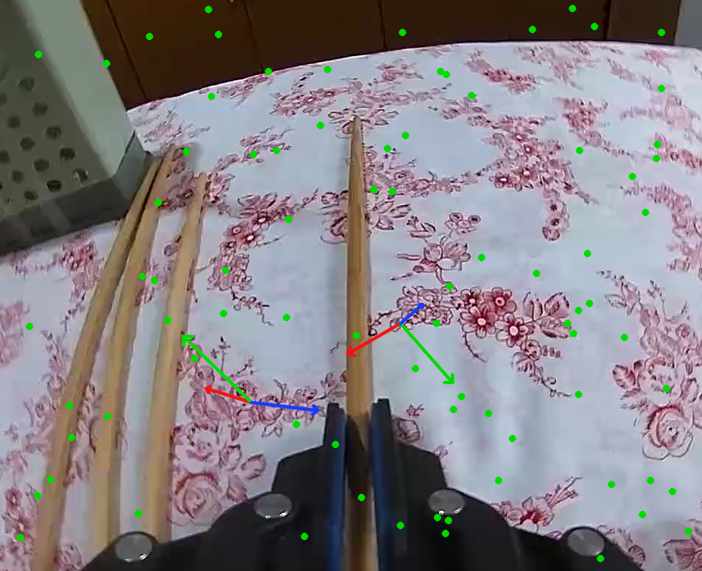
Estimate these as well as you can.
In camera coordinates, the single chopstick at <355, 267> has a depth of 0.168 m.
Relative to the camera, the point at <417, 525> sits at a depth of 0.073 m.
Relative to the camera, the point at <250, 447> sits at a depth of 0.128 m.
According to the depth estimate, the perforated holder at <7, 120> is 0.157 m from the camera.
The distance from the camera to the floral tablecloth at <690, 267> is 0.146 m.
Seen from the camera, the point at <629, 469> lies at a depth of 0.105 m.
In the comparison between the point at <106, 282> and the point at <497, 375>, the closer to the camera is the point at <497, 375>.
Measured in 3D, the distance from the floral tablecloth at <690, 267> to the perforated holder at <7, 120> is 0.309 m.
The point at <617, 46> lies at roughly 0.295 m from the camera.
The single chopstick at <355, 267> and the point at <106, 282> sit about 0.112 m from each other.
